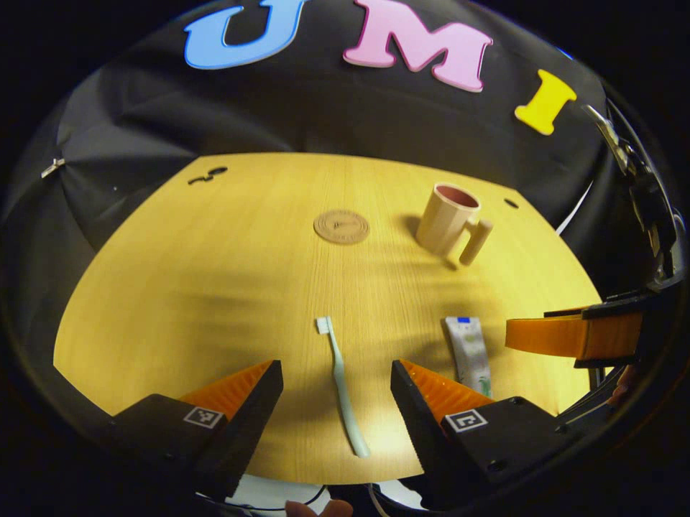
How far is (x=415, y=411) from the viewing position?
84 mm

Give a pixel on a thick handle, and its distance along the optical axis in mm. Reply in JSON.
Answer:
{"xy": [476, 241], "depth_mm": 266}

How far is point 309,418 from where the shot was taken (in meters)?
0.17

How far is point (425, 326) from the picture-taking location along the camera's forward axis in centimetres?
25.7

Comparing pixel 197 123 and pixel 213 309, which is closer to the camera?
pixel 213 309

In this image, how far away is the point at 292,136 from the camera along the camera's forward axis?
0.56 meters

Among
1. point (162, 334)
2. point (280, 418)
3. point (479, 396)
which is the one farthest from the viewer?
point (162, 334)

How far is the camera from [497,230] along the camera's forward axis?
1.448 ft

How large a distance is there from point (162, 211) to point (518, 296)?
2.330 ft

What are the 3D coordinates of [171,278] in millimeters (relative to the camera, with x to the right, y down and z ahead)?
(-250, 31, 262)

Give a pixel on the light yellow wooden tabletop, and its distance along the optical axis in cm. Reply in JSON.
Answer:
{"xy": [205, 287], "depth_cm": 26.2}

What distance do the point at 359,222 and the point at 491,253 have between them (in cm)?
25.7

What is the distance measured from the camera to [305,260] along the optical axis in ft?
1.05

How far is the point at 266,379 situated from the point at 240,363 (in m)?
0.12

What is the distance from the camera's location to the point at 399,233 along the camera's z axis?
0.39 m

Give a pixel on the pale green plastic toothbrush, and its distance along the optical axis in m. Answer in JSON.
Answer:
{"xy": [341, 388], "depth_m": 0.191}

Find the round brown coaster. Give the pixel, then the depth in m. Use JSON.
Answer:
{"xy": [341, 227], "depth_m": 0.378}

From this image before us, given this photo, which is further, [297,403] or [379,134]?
[379,134]

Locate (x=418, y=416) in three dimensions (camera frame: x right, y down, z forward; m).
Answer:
(0.035, 0.083, 0.079)

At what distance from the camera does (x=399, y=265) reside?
0.33 meters

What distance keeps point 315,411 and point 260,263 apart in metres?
0.23
